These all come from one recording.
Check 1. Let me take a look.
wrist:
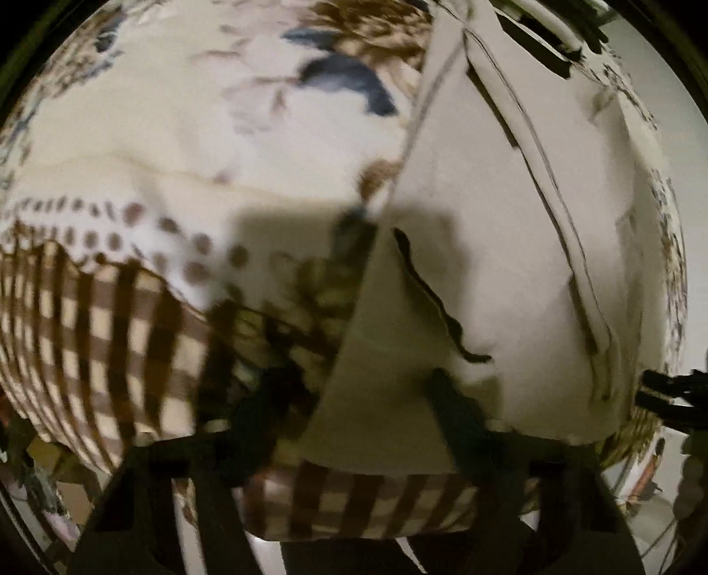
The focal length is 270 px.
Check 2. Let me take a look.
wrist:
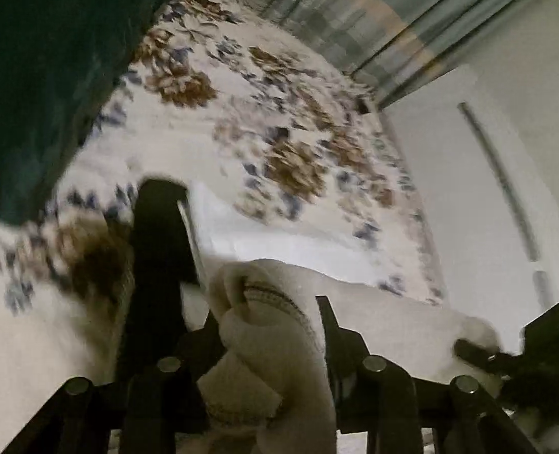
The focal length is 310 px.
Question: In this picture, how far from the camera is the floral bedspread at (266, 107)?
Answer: 722 mm.

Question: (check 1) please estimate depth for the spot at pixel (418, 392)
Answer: 110 mm.

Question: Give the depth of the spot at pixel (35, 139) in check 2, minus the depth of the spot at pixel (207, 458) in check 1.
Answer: 209 mm.

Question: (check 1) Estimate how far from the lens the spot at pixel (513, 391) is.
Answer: 135 mm.

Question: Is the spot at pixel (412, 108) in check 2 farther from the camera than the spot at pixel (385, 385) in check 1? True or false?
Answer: True.

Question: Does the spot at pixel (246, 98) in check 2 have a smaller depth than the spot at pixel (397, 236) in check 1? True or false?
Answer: False.

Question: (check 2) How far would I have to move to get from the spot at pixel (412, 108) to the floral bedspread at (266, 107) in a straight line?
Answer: 859 mm.

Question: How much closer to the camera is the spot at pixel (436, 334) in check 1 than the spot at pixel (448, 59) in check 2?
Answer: 1039 mm.

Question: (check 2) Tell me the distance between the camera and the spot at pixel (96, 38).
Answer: 333 mm.

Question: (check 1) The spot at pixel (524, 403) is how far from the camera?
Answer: 137 mm.

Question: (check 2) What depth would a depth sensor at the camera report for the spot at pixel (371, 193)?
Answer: 870 mm.

